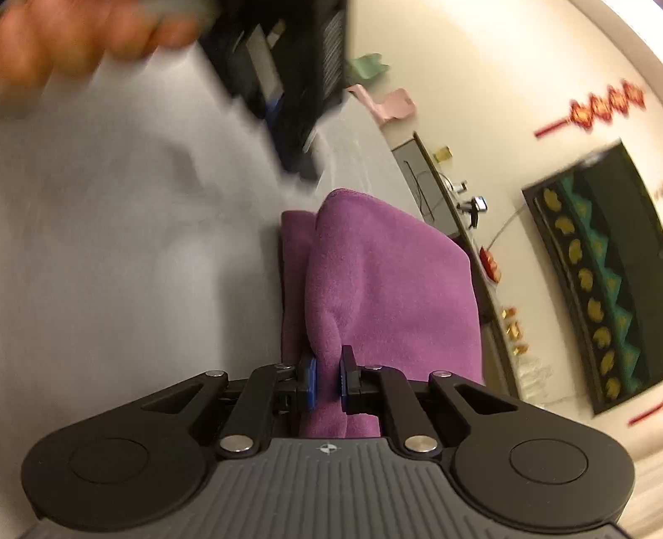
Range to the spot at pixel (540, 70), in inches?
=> Its depth is about 56.8 in.
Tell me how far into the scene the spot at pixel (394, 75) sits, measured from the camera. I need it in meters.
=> 2.041 m.
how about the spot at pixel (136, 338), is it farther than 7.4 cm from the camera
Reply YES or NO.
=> YES
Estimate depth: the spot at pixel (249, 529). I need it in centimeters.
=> About 3.7 cm.
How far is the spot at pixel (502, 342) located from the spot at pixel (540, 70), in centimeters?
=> Straight line: 180.4 cm.
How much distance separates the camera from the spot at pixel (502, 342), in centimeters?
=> That's 137.4 cm.
